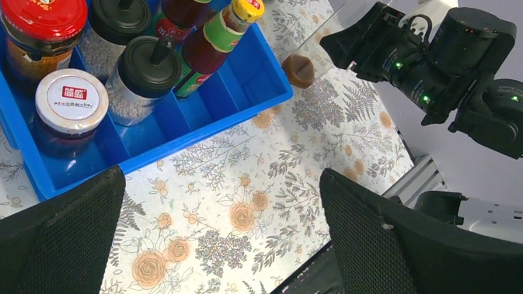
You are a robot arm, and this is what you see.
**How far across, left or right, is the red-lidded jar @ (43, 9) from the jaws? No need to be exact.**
About 15 centimetres to the left, I think.

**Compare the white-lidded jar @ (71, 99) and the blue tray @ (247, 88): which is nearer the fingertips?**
It's the white-lidded jar that's closer.

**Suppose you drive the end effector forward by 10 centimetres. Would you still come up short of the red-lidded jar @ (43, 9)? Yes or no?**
yes

